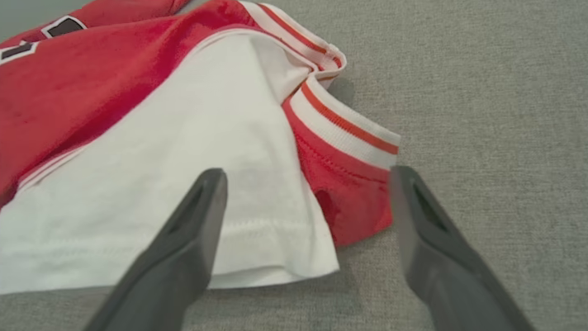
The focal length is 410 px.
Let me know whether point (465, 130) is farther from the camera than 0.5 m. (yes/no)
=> No.
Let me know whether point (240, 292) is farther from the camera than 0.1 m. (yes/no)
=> Yes.
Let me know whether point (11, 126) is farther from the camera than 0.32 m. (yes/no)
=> No.
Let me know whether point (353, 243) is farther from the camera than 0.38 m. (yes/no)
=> No.
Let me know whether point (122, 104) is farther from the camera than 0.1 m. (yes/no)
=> Yes.
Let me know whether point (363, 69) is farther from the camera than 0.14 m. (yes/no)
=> Yes.
